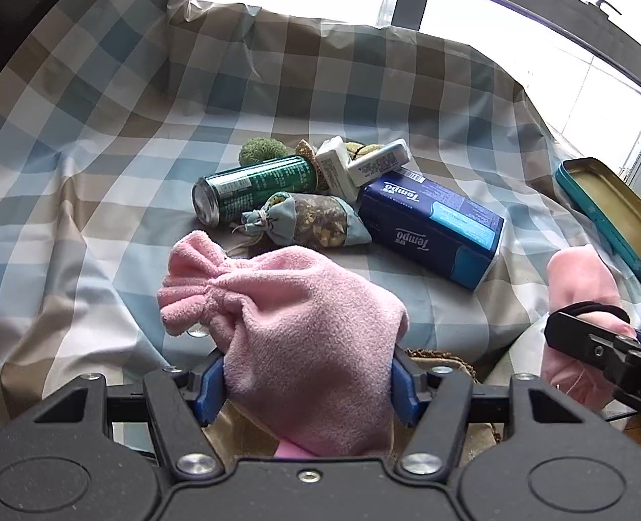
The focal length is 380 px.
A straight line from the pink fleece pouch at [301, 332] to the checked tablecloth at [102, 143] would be 552mm long.
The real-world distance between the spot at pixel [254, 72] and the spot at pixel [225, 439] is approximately 592mm.
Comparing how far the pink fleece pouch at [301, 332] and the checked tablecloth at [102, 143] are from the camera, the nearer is the pink fleece pouch.
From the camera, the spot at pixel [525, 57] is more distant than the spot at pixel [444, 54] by 229mm.
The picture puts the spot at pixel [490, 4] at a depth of 768mm.
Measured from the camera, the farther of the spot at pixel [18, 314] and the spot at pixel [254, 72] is the spot at pixel [254, 72].
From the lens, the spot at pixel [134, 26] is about 510mm away.
